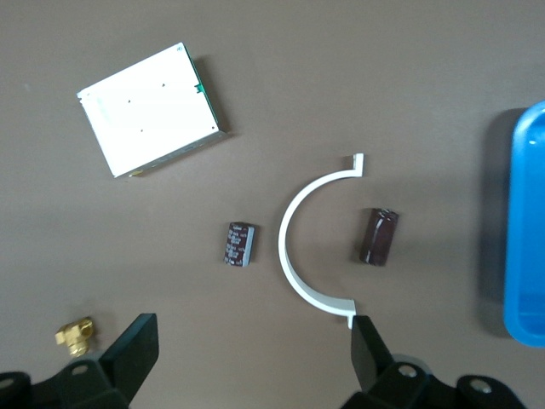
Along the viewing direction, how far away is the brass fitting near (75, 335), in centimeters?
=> 41.0 centimeters
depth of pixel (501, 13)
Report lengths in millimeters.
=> 347 millimeters
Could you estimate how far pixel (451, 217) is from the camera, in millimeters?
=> 378 millimeters
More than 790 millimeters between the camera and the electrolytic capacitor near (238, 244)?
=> no
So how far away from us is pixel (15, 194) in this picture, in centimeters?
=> 41.5 centimeters
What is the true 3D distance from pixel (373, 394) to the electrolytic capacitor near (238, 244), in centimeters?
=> 29.2 centimeters
